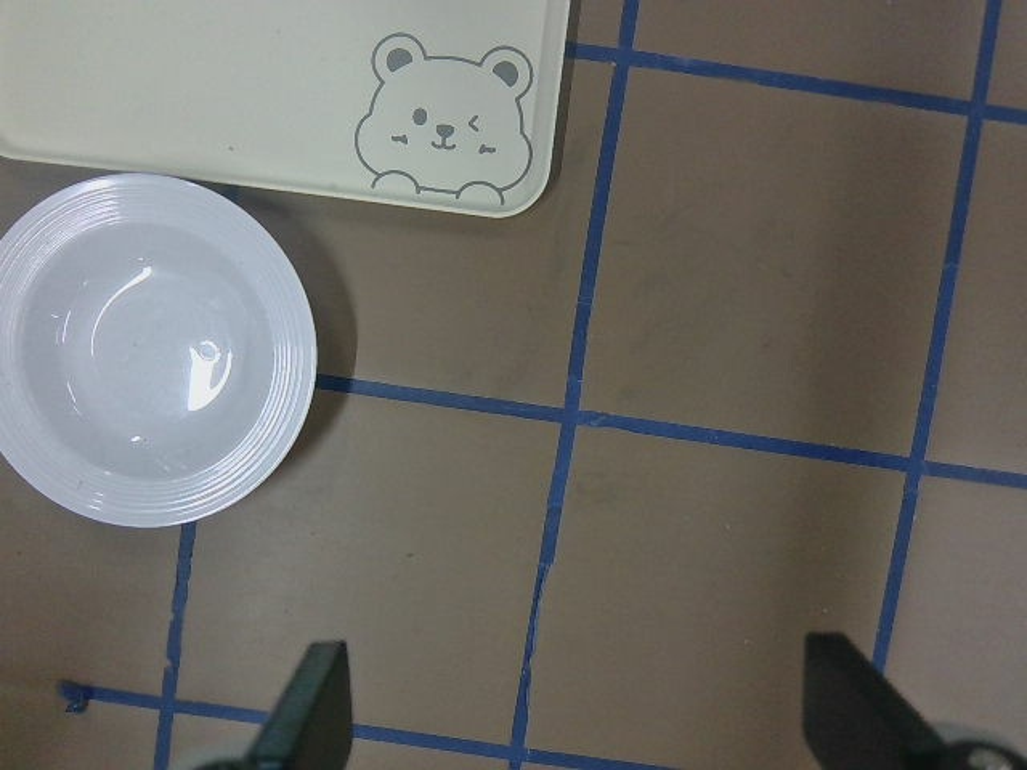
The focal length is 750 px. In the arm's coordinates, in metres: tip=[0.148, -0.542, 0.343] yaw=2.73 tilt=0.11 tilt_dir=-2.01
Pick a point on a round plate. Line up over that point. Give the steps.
Round plate: at (158, 345)
Spot straight below the gripper: (535, 468)
Gap right in the image ≈ -0.250 m
Gap up in the image ≈ 0.088 m
Image right, in the arm's axes = (cos(yaw), sin(yaw)) = (cos(2.73), sin(2.73)) = (-0.916, 0.400)
Image up, in the arm's axes = (-sin(yaw), cos(yaw)) = (-0.400, -0.916)
Move = gap right · image right + gap up · image up = -0.250 · (-0.916, 0.400) + 0.088 · (-0.400, -0.916) = (0.194, -0.181) m
Target = tip + move = (0.148, -0.542) + (0.194, -0.181) = (0.342, -0.723) m
Distance to move = √(0.194² + (-0.181)²) = 0.265 m
Lined up to begin with (within 0.02 m)? 0.265 ≥ 0.02, so no
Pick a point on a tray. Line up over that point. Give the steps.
Tray: at (405, 103)
Spot straight below the gripper: (535, 468)
Gap right in the image ≈ -0.081 m
Gap up in the image ≈ 0.242 m
Image right, in the arm's axes = (cos(yaw), sin(yaw)) = (cos(2.73), sin(2.73)) = (-0.916, 0.400)
Image up, in the arm's axes = (-sin(yaw), cos(yaw)) = (-0.400, -0.916)
Move = gap right · image right + gap up · image up = -0.081 · (-0.916, 0.400) + 0.242 · (-0.400, -0.916) = (-0.023, -0.254) m
Target = tip + move = (0.148, -0.542) + (-0.023, -0.254) = (0.125, -0.796) m
Distance to move = √((-0.023)² + (-0.254)²) = 0.255 m
Lined up to begin with (within 0.02 m)? 0.255 ≥ 0.02, so no
